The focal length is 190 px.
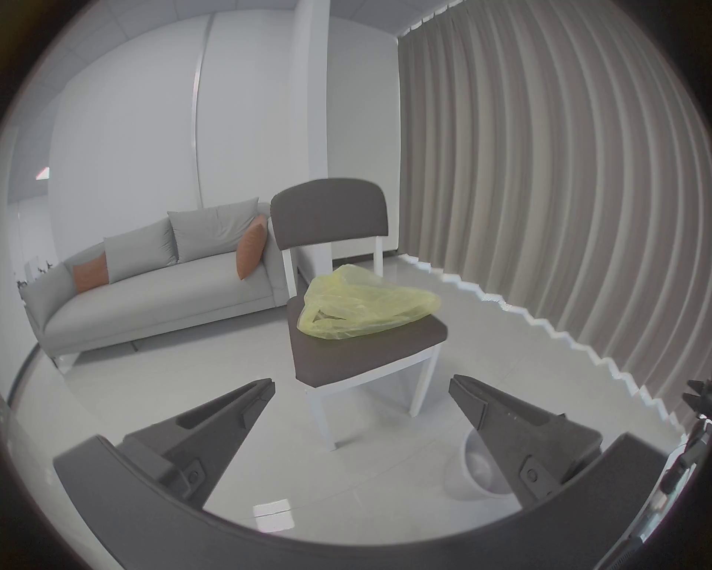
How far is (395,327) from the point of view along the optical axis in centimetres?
46.5

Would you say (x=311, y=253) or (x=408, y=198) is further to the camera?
(x=408, y=198)

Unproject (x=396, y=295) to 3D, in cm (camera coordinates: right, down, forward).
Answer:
(10.6, 2.8, 51.0)

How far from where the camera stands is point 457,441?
530 millimetres

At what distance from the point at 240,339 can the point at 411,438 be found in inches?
41.34

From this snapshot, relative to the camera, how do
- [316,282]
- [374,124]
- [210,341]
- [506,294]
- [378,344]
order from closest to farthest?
[378,344]
[316,282]
[210,341]
[506,294]
[374,124]

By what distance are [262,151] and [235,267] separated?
1288mm

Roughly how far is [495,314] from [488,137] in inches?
54.93

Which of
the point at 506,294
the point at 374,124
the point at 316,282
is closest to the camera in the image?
the point at 316,282

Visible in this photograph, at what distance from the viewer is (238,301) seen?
40.89 inches

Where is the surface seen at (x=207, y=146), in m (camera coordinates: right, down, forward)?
(-1.404, -1.313, 1.265)

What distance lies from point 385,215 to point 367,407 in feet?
2.511

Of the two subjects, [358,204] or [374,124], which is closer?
[358,204]

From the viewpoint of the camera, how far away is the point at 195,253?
1148 mm

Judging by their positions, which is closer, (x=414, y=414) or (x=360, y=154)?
(x=414, y=414)

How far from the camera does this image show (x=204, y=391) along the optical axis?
27.06 inches

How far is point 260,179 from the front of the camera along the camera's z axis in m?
1.621

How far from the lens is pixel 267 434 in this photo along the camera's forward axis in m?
0.565

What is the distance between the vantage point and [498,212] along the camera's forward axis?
1228 mm

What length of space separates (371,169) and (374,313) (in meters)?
1.978

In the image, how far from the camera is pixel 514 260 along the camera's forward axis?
1.208 metres

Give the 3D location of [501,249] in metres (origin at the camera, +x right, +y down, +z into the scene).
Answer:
(1.142, -0.287, 1.277)

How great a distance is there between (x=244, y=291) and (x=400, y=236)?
1.938 m
